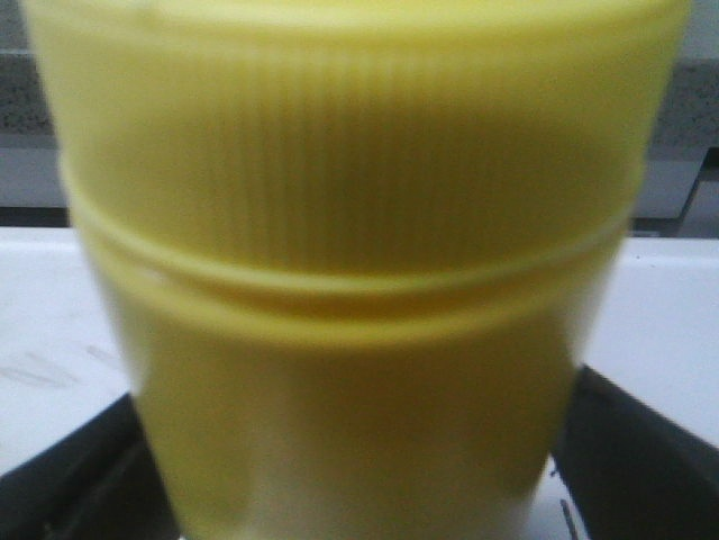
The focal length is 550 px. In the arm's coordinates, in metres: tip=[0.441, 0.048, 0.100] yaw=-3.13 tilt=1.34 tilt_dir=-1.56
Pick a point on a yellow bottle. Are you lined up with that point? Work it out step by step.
Yellow bottle: at (351, 210)
Where the gripper would land if lowered vertically: (370, 408)
Error right in the image ~ -0.003 m
Error up in the image ~ 0.014 m
Image right, in the arm's axes = (cos(yaw), sin(yaw)) = (cos(-3.13), sin(-3.13)) = (-1.000, -0.012)
Image up, in the arm's axes = (-sin(yaw), cos(yaw)) = (0.012, -1.000)
Move = error right * image right + error up * image up = -0.003 * (-1.000, -0.012) + 0.014 * (0.012, -1.000) = (0.003, -0.014) m
Target = tip + move = (0.441, 0.048) + (0.003, -0.014) = (0.444, 0.034) m
Length of the move = sqrt(0.003**2 + (-0.014)**2) = 0.014 m
Lined up (within 0.02 m)? 0.014 < 0.02, so yes
